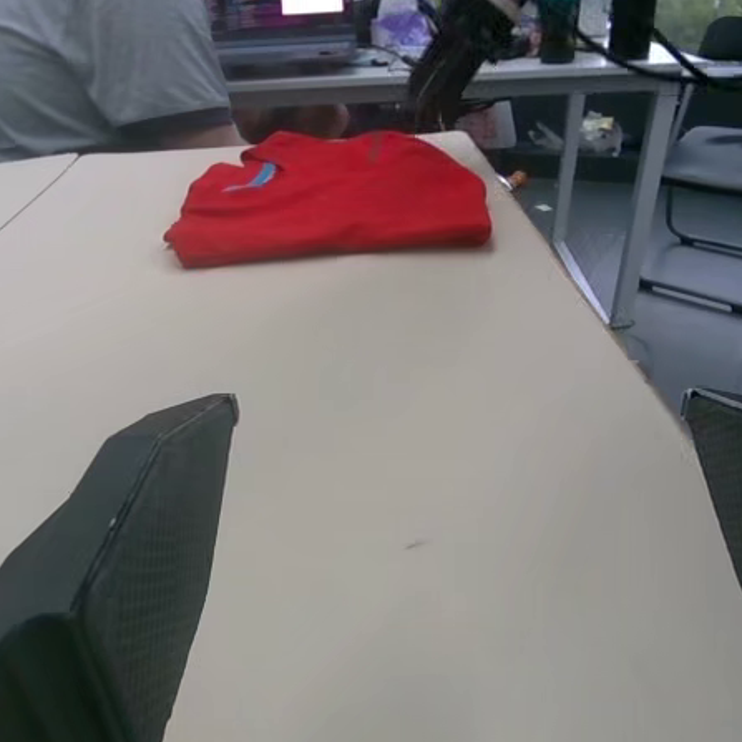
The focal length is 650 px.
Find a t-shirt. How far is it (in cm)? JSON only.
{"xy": [331, 203], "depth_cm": 45.6}
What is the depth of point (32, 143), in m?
0.893
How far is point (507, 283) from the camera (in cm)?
39.4
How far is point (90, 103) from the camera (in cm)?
89.7
